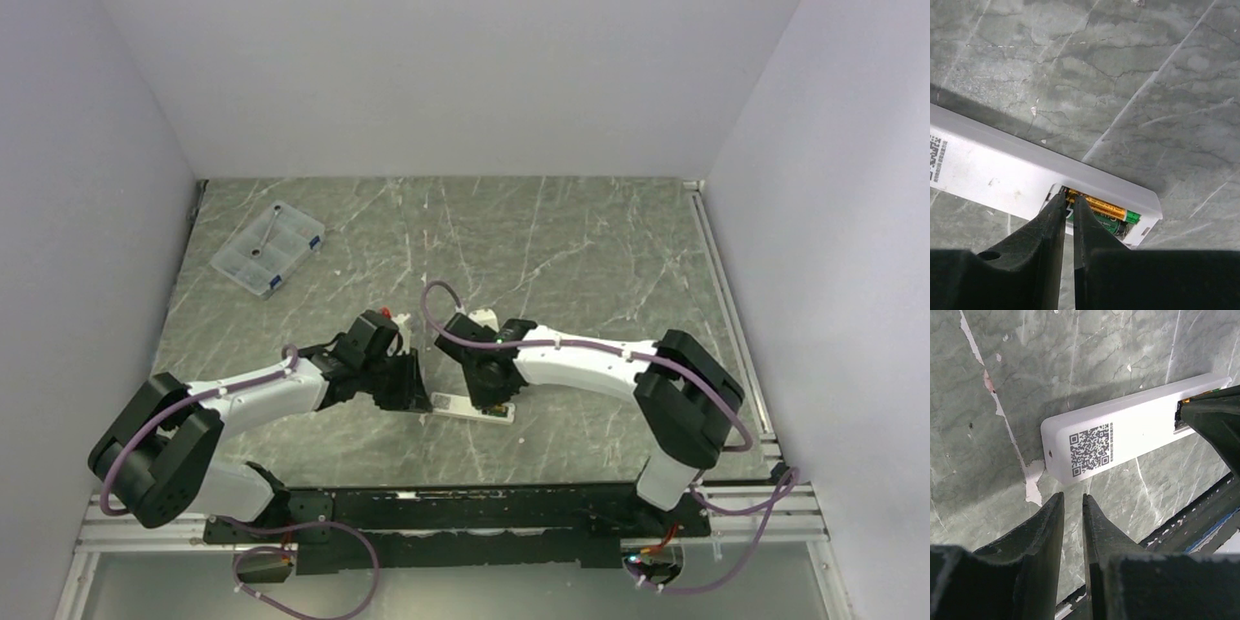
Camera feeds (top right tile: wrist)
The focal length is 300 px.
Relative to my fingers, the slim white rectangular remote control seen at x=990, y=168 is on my left.
